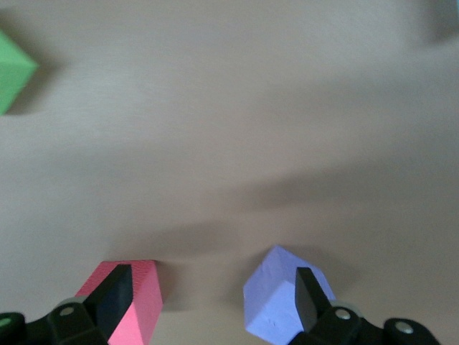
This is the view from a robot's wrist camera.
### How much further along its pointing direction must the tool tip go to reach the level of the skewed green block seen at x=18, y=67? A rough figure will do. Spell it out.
three inches

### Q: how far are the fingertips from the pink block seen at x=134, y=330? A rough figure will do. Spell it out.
five inches

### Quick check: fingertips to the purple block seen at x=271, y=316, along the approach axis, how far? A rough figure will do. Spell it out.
three inches

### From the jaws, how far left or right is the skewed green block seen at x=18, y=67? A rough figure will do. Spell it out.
six inches to the left

